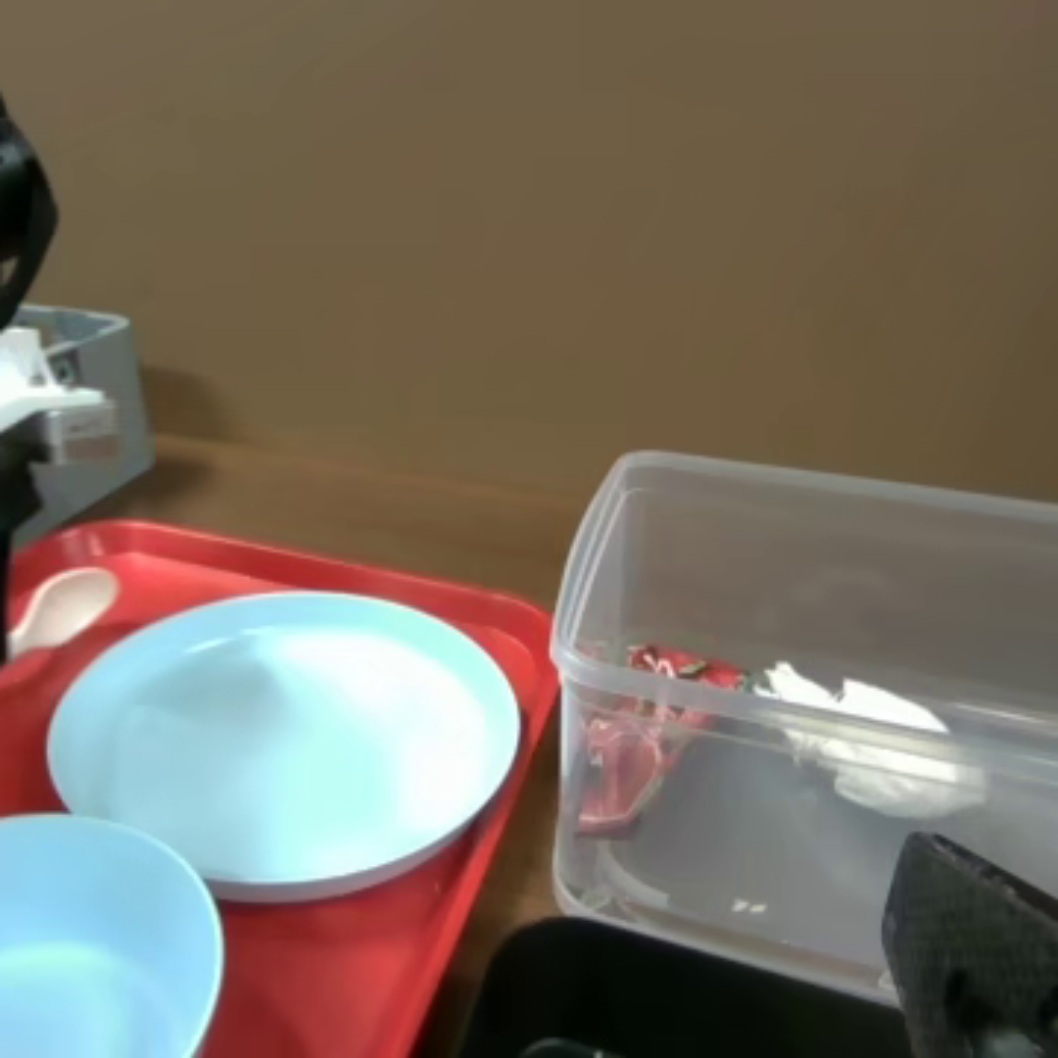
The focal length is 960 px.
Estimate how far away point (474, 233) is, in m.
0.586
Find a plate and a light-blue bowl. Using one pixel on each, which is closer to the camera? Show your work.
Plate: pixel (292, 733), depth: about 39.7 cm
Light-blue bowl: pixel (95, 968), depth: about 28.4 cm
Compare the depths: 28.4 < 39.7
Closer: light-blue bowl
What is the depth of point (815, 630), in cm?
42.5
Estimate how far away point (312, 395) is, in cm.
66.7
